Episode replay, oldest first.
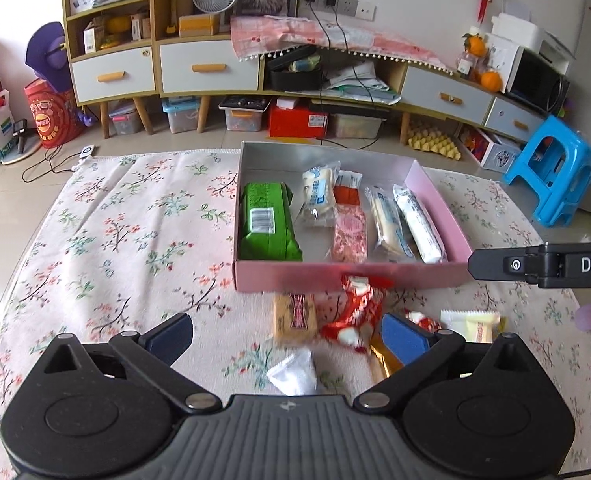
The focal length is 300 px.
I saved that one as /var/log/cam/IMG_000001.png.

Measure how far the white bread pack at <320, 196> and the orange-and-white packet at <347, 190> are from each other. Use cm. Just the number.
5.5

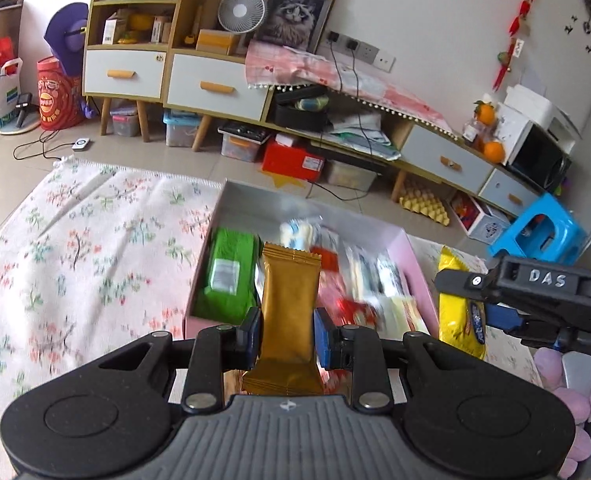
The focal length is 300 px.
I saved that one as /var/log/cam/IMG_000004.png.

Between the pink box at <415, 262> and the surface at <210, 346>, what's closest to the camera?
surface at <210, 346>

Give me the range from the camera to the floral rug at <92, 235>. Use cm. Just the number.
26.1

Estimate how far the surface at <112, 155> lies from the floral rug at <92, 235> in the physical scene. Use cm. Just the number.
85.3

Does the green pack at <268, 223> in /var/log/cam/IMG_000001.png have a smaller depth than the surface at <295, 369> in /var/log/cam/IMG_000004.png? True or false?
false

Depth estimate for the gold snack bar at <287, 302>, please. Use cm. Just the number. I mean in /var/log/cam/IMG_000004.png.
14.8

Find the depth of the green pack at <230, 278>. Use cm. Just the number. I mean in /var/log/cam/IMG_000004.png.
22.6

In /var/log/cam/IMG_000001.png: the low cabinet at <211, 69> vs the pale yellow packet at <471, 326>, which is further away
low cabinet

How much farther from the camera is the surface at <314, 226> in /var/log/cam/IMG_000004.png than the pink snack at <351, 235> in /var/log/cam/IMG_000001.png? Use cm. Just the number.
6.2

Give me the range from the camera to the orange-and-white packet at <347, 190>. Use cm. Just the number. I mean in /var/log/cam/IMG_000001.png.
35.0

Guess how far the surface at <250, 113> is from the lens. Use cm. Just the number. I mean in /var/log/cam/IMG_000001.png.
103.6

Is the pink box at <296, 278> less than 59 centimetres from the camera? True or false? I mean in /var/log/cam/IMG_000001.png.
true

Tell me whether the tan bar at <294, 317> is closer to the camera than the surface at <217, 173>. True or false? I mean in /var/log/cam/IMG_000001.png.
true

